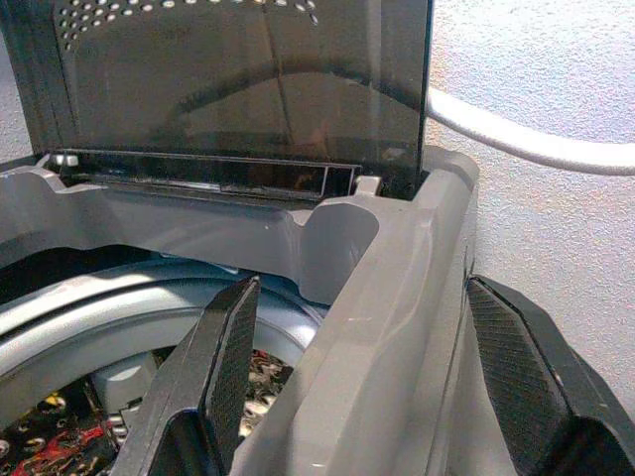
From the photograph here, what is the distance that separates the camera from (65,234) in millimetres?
424

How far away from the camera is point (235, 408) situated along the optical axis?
0.280ft

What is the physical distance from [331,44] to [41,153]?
36.0cm

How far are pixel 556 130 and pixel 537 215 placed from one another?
0.088 metres

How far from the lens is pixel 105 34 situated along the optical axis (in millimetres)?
356

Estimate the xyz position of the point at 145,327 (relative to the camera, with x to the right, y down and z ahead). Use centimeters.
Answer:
(-20.2, 11.2, 46.8)

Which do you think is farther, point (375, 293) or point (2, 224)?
point (2, 224)

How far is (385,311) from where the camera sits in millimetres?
145

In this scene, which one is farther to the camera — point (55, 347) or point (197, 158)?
point (55, 347)

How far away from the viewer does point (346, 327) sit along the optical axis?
141 mm

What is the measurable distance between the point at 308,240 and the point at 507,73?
0.264 m

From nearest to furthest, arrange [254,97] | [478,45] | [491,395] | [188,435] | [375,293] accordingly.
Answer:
[188,435] < [491,395] < [375,293] < [254,97] < [478,45]

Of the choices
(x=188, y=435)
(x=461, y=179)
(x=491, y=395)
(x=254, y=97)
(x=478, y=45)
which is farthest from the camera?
(x=478, y=45)

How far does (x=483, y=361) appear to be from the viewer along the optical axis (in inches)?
4.08

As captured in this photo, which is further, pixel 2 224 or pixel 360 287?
pixel 2 224

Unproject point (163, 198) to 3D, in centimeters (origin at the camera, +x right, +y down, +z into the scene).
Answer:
(-13.7, -3.0, 35.6)

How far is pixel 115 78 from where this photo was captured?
0.374 meters

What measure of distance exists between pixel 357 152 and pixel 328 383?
19.5 centimetres

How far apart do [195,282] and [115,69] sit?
0.759 feet

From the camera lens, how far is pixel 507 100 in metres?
0.390

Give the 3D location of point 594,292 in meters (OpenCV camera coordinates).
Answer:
(0.292, 0.063, 0.419)

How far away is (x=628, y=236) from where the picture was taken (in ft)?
1.268

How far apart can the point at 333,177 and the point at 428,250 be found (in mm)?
112
